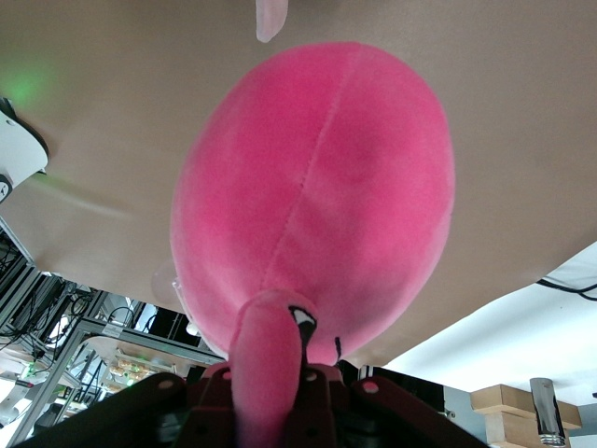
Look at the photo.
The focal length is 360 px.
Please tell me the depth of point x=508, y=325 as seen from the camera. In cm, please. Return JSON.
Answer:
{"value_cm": 86.2}
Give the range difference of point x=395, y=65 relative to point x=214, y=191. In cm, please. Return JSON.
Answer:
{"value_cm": 2.6}
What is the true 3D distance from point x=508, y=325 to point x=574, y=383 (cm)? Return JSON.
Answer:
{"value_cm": 42.6}
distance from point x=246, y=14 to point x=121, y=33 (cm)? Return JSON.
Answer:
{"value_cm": 16.3}
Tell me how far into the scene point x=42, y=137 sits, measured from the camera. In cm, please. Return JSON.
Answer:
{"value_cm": 61.5}
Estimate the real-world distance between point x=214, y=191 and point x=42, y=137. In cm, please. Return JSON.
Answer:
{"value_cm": 62.8}
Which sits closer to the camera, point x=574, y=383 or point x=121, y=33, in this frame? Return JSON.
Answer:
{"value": "point x=121, y=33"}
